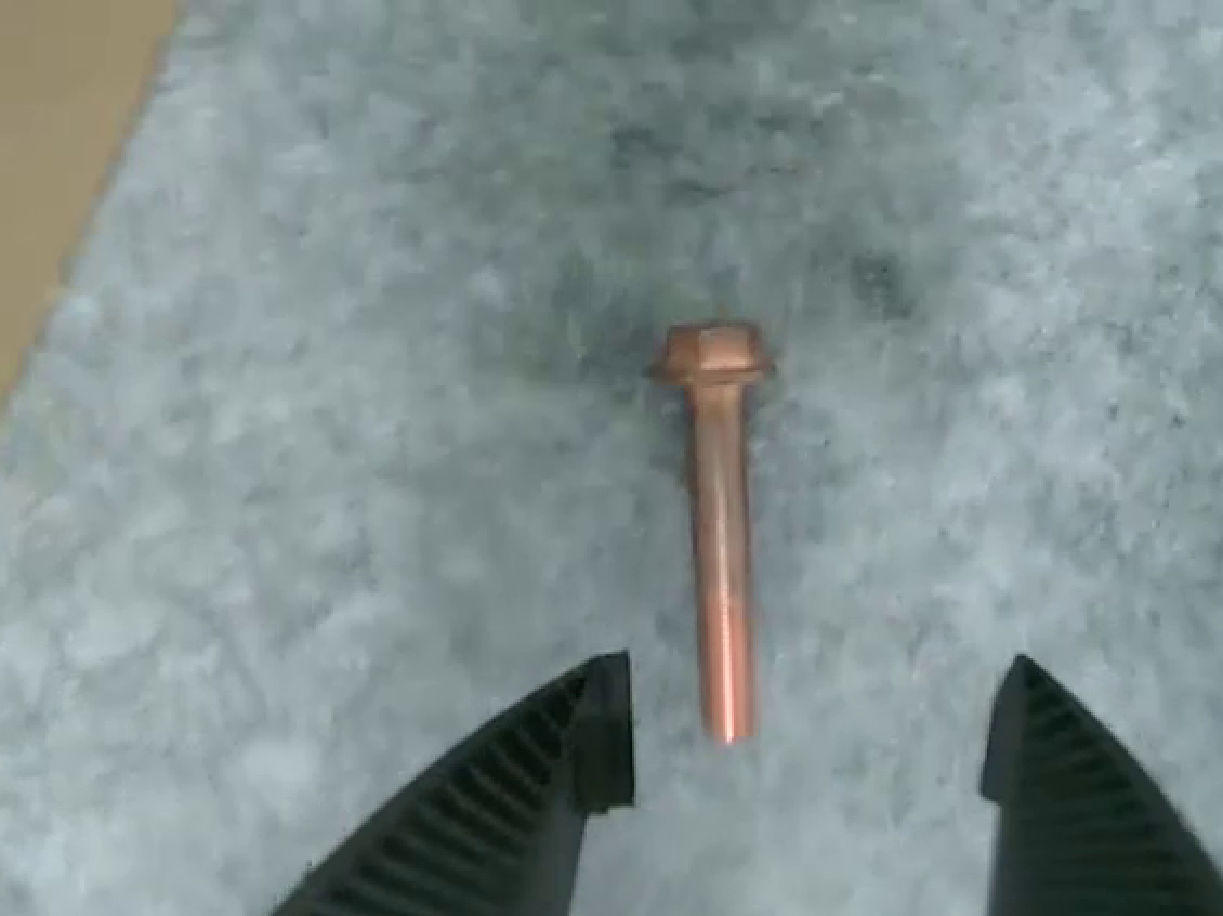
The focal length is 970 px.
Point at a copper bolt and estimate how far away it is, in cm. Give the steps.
Location: (721, 542)
Edge pixels: (711, 323), (711, 733)
Size in pixels = 733 − 323 = 410 px
Actual size ≈ 7.5 cm
Depth = focal length × actual size ÷ size in pixels = 970 × 7.5 ÷ 410 = 17.7 cm
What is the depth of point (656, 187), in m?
0.169
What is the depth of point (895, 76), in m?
0.167
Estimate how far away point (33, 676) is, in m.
0.179
